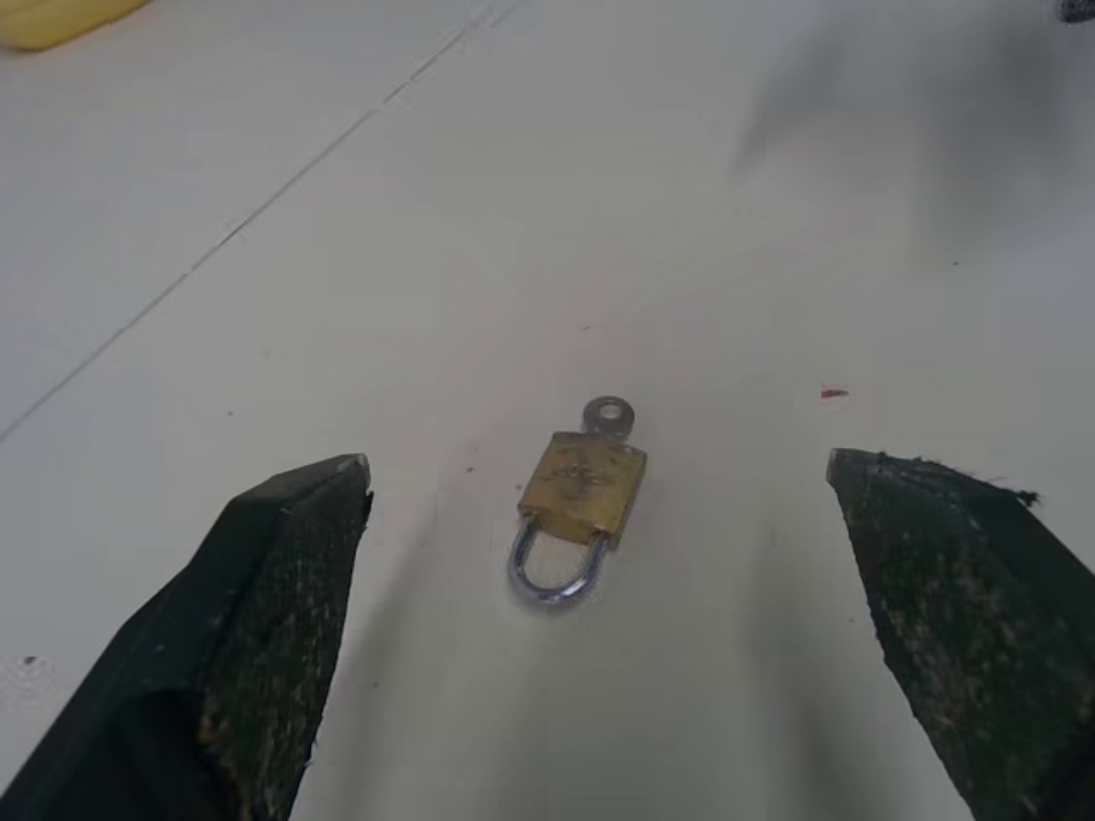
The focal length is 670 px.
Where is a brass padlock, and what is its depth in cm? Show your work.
Pixel: (584, 486)
Endpoints: (533, 477), (625, 523)
Apparent size = sqrt((625 - 533)^2 + (523 - 477)^2) = 103 px
Physical size ≈ 2.3 cm
Depth = focal length * physical size / apparent size = 670 * 2.3 / 103 = 15.0 cm
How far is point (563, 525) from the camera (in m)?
0.149
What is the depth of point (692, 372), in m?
0.178
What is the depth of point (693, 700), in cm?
12.5
